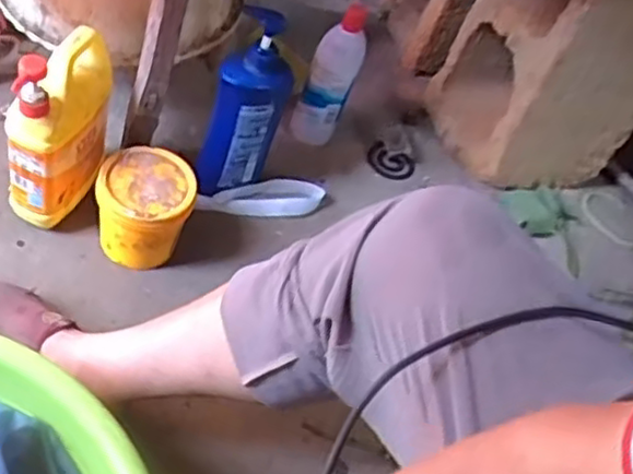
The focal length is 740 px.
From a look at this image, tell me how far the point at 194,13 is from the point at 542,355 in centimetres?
60.4

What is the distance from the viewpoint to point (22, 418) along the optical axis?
0.56 m

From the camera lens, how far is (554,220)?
3.582 feet

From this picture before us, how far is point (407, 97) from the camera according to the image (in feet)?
3.81

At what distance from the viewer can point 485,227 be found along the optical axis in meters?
0.51

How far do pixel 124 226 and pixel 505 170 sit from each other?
0.53 metres

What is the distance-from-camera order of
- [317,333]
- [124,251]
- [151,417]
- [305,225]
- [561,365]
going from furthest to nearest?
[305,225], [124,251], [151,417], [317,333], [561,365]

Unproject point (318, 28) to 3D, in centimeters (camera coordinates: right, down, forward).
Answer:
(-1.0, -35.7, 133.6)

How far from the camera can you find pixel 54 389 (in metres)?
0.56

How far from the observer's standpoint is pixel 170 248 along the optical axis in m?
0.85

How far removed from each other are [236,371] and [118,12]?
1.541 ft

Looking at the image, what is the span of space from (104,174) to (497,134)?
19.53 inches

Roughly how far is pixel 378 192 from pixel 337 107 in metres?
0.14

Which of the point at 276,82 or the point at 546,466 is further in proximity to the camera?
the point at 276,82

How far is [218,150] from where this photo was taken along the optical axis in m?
0.91

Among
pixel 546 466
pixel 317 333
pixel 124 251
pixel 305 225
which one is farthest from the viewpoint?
pixel 305 225

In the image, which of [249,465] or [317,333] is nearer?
[317,333]

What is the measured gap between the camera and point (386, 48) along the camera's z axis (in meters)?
1.18

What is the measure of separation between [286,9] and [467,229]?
877mm

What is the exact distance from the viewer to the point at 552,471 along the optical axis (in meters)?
0.35

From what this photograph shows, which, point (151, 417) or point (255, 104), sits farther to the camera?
point (255, 104)

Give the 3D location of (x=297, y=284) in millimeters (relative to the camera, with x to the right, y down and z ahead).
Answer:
(-17, 35, 546)

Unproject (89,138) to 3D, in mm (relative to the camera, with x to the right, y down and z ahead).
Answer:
(-262, -115, 823)
